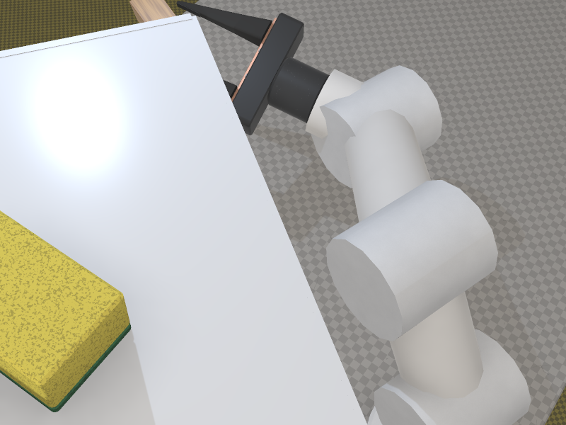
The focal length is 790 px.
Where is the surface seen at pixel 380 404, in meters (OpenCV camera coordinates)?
(0.096, 0.190, 0.781)

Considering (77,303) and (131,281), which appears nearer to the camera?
(77,303)

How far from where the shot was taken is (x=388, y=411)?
2.531 feet

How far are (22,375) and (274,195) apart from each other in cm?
70.4

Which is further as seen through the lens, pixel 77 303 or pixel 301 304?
pixel 301 304

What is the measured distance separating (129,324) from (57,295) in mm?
49

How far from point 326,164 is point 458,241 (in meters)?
0.291

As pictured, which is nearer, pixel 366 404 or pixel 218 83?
pixel 218 83

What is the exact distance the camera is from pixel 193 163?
51.9 centimetres

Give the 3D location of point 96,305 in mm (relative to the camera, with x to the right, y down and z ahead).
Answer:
(-97, 49, 412)

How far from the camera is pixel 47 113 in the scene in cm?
53.6

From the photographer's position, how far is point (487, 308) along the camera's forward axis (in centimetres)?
100.1

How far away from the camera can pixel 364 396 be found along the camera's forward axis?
0.927m

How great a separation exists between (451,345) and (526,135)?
0.559 metres

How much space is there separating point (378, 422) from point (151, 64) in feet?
1.636

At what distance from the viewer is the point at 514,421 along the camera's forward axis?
76.6 cm

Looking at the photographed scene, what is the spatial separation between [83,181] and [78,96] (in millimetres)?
73

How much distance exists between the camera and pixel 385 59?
1240mm

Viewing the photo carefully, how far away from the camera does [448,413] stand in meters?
0.718

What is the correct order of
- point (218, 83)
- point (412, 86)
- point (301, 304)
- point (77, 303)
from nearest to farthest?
point (77, 303) < point (301, 304) < point (218, 83) < point (412, 86)

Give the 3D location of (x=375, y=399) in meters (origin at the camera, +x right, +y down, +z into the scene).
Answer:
(0.092, 0.185, 0.785)

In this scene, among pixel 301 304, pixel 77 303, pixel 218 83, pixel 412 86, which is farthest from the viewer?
pixel 412 86

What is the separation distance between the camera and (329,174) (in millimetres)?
1107
